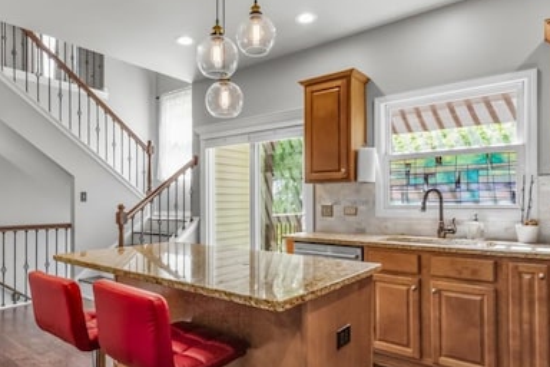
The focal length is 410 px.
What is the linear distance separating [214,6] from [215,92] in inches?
44.4

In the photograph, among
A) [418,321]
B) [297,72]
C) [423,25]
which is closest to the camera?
[418,321]

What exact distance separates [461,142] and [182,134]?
469cm

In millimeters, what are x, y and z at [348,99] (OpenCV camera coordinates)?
(629, -723, 3644)

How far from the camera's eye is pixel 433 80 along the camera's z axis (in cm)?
351

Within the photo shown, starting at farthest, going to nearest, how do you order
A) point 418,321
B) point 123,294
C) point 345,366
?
1. point 418,321
2. point 345,366
3. point 123,294

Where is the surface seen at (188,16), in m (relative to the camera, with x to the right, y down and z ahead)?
(-0.74, -1.41, 3.49)

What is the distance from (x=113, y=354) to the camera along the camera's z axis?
1484 mm

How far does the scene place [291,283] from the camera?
60.6 inches

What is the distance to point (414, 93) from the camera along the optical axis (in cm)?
359

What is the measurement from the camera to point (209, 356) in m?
1.51

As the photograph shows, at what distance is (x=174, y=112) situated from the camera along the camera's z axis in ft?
23.5

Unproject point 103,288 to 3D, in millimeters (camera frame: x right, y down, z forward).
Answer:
(-623, 382, 1445)

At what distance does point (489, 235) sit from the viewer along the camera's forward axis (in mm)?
3239

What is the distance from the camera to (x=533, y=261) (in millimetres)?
2534

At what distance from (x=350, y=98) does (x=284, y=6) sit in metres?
0.94

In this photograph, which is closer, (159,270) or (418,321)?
(159,270)

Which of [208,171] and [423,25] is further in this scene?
[208,171]

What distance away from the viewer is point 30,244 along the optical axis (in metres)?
5.78

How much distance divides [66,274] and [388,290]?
500 centimetres

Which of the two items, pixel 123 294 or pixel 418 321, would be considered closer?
pixel 123 294

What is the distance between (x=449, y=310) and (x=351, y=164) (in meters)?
1.40

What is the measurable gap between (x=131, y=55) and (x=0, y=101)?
159cm
